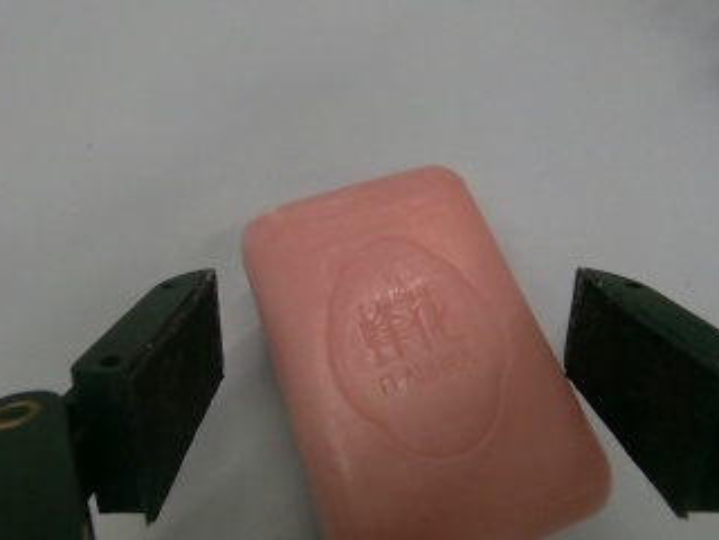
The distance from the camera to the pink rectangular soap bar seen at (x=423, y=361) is 93 mm.
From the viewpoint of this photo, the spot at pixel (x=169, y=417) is 73 mm away.
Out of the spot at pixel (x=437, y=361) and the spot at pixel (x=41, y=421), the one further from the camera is the spot at pixel (x=437, y=361).
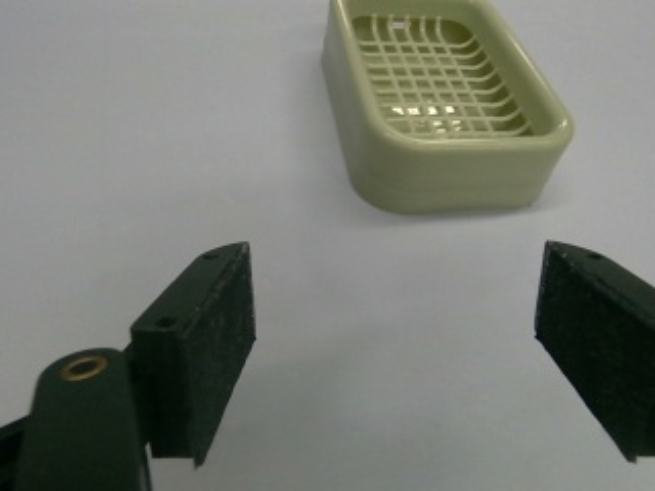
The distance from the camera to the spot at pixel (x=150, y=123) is 194 mm.
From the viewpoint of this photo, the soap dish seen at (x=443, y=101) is 193 mm away.
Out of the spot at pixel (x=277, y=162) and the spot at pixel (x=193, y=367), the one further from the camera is the spot at pixel (x=277, y=162).
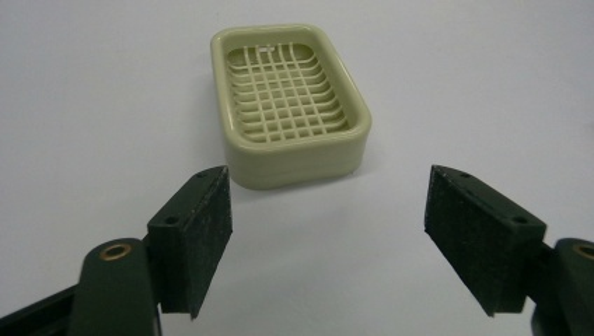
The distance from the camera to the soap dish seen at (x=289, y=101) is 202 mm.
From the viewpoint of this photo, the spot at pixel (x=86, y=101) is 212 mm away.
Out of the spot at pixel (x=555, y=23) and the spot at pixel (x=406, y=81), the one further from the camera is the spot at pixel (x=555, y=23).
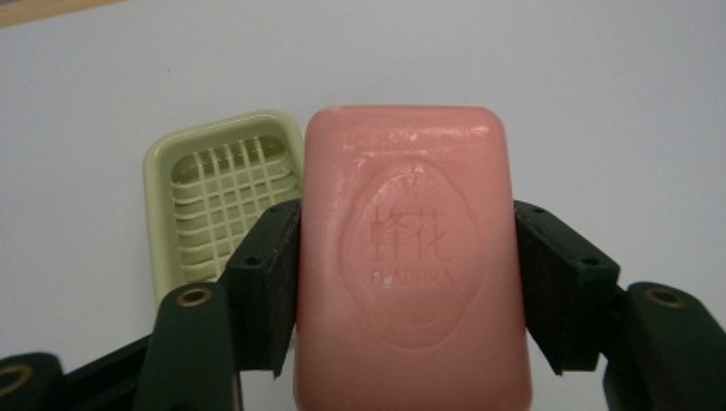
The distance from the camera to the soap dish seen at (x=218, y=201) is 203 mm.
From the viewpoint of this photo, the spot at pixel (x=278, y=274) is 73 mm away.
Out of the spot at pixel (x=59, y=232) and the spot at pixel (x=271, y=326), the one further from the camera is the spot at pixel (x=59, y=232).
